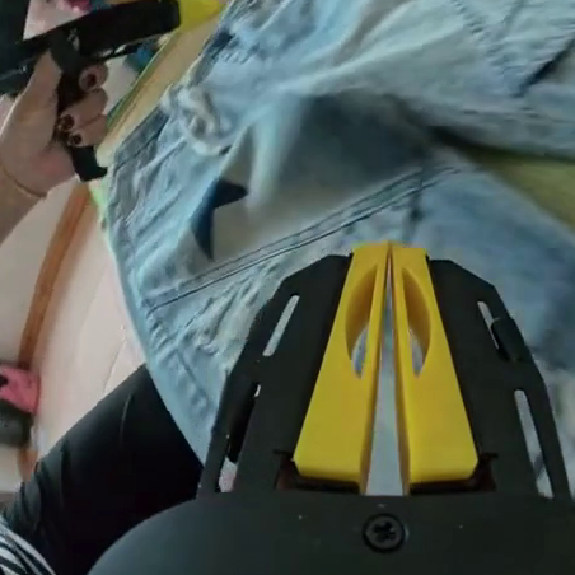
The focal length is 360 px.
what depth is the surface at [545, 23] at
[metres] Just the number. 0.179
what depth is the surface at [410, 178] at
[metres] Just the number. 0.232
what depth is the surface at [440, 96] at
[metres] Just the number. 0.232
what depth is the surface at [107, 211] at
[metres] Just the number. 0.539
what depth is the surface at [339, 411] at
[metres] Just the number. 0.070
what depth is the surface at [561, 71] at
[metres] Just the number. 0.167
